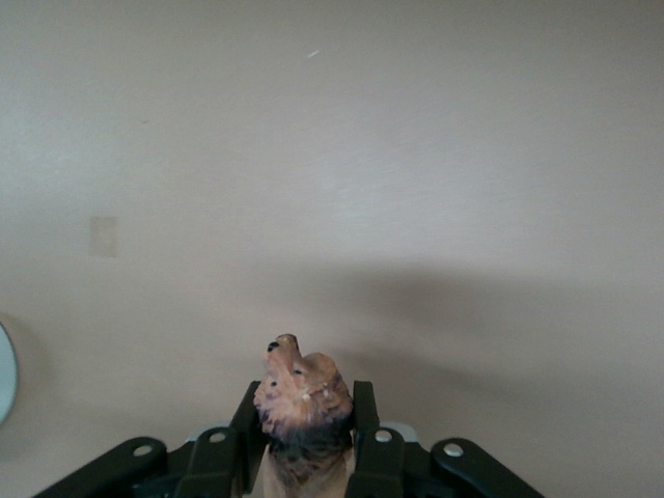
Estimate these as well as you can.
Query: What's the camera-distance offset of pixel (x=133, y=270) beyond pixel (x=477, y=129)?
Result: ~4.8 cm.
Query: Determine whether pixel (x=471, y=109) or pixel (x=186, y=147) is closer to the camera.
Result: Pixel (x=471, y=109).
Query: Which has more distance from the camera: pixel (x=587, y=173) or pixel (x=114, y=252)?
Result: Pixel (x=114, y=252).
Query: Can you tell how far pixel (x=366, y=200) is from the camera?
Result: ~24.9 cm.
